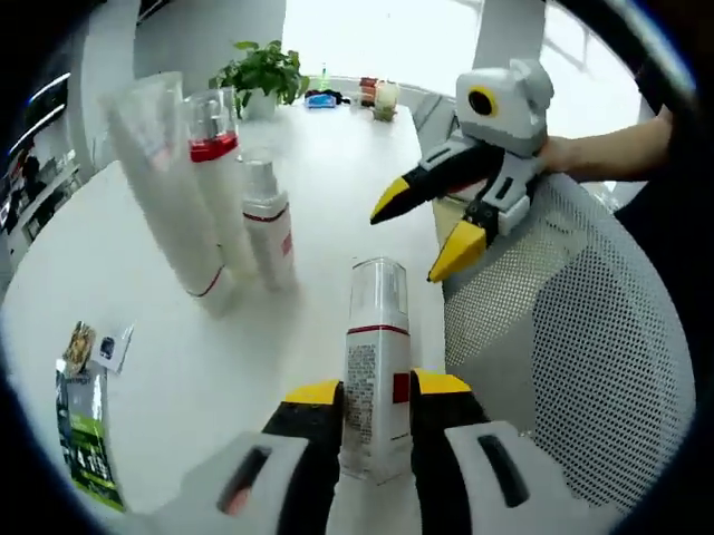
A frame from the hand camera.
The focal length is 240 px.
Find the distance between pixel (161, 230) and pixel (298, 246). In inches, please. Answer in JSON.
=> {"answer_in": 6.2}
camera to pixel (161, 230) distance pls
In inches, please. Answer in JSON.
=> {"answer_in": 4.0}
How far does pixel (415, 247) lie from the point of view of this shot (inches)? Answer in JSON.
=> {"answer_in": 10.8}
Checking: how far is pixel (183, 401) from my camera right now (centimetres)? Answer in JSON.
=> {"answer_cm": 11.8}
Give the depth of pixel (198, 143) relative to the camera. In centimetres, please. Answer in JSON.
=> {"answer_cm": 11.4}
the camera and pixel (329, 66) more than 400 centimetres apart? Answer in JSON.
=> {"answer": false}
